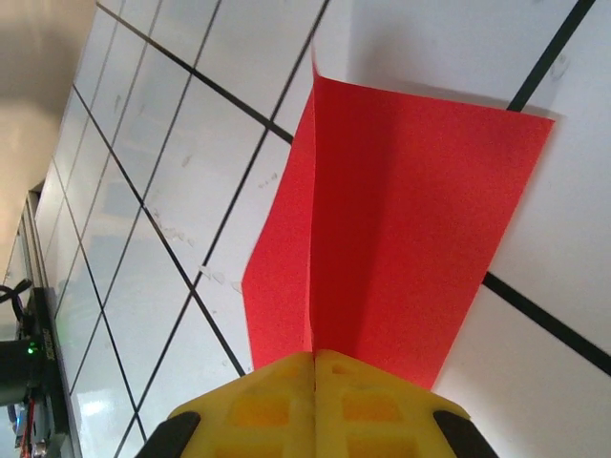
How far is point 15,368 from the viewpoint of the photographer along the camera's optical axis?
35.3 centimetres

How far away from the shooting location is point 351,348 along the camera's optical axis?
0.13m

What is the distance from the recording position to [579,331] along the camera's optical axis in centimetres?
8.8

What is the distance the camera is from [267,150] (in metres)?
0.18

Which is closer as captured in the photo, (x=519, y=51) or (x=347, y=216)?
(x=519, y=51)

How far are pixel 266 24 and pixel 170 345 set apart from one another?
0.607 ft

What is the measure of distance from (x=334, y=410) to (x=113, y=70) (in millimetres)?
399

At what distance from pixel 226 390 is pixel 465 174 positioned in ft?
0.28

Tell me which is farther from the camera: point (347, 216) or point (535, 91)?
point (347, 216)

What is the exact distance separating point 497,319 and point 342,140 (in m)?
0.08

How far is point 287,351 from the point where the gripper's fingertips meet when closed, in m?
0.06

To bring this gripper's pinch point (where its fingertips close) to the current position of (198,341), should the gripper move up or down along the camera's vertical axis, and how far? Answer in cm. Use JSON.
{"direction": "down", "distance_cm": 2.3}

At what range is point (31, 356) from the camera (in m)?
0.37

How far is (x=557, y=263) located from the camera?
93mm

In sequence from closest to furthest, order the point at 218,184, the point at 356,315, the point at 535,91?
the point at 535,91
the point at 356,315
the point at 218,184

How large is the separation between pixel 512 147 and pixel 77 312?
375 mm

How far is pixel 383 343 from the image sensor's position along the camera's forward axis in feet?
0.40

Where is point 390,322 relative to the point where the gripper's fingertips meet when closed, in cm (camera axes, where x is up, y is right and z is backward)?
(0.6, 2.5, -2.7)

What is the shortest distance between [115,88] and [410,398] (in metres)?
0.38

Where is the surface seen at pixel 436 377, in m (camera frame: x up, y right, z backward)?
(-0.042, 0.039, -0.110)

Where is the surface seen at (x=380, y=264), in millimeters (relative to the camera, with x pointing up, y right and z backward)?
(-10, 25, -124)

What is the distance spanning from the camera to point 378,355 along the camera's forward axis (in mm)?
121

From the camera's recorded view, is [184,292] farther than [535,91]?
Yes

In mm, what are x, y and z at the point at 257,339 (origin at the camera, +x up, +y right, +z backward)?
(-47, -21, -166)

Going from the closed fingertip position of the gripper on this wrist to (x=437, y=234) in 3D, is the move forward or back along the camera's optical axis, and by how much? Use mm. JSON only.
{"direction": "forward", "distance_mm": 19}

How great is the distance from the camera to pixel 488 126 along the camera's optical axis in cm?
10.6

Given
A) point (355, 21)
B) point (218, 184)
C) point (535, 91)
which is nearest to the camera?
point (535, 91)
